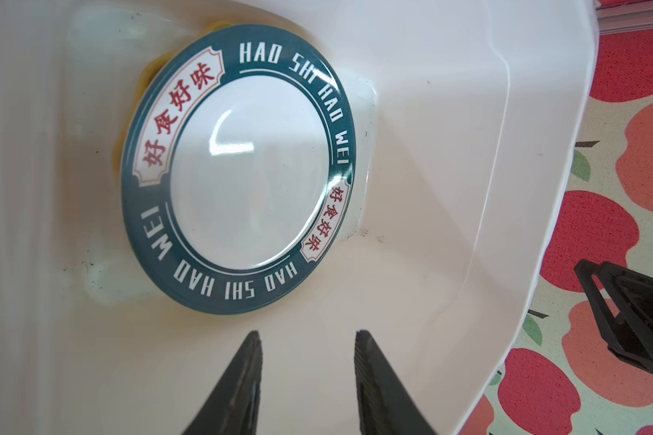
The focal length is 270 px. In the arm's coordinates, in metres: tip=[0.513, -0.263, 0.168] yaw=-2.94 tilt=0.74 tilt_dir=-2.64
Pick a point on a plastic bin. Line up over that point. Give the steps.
Plastic bin: at (467, 35)
Going straight down, the gripper lands at: (197, 235)
Offset right in the image ≈ 0.173 m
Offset up in the image ≈ 0.120 m
Image right, in the arm's axes = (cos(yaw), sin(yaw)) = (cos(-2.94), sin(-2.94)) = (-0.980, -0.200)
Image up, in the arm's axes = (-sin(yaw), cos(yaw)) = (0.200, -0.980)
Move = offset right · image right + offset up · image up = 0.173 · (-0.980, -0.200) + 0.120 · (0.200, -0.980) = (-0.146, -0.152) m
Goal = tip + move = (0.513, -0.263) + (-0.146, -0.152) = (0.367, -0.415) m
Length of the move = √((-0.146)² + (-0.152)²) = 0.211 m
Lined up already (within 0.02 m)? 0.211 ≥ 0.02, so no
